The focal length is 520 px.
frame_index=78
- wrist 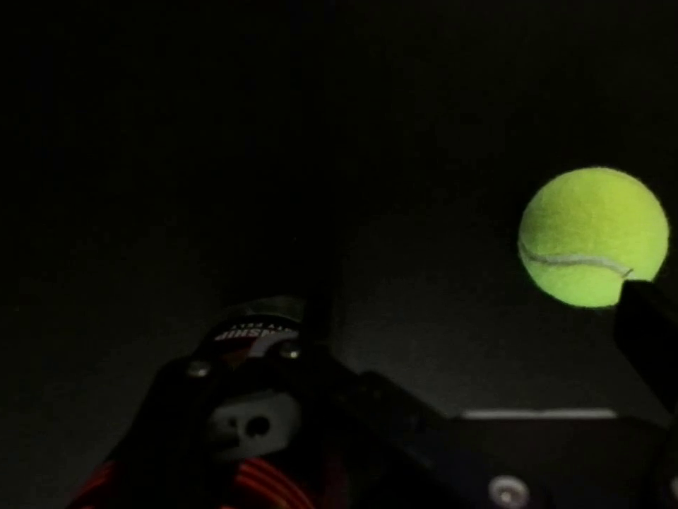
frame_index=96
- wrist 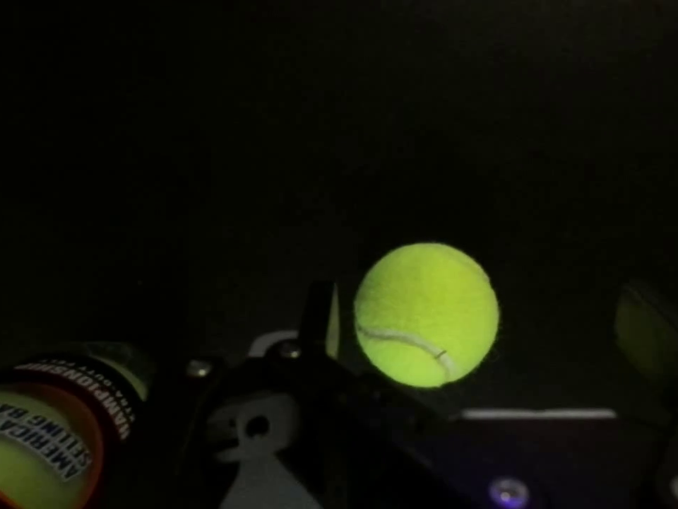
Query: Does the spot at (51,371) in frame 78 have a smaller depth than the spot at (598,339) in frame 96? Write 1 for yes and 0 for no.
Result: 0
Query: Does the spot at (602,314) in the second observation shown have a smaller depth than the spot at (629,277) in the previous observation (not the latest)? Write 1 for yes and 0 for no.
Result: 0
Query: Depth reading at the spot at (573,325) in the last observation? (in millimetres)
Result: 280
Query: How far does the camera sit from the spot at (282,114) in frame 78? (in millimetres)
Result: 277
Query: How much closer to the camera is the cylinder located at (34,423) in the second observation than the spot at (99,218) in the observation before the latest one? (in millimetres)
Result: 66
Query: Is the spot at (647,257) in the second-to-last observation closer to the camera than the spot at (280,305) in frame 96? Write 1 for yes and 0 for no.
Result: 1
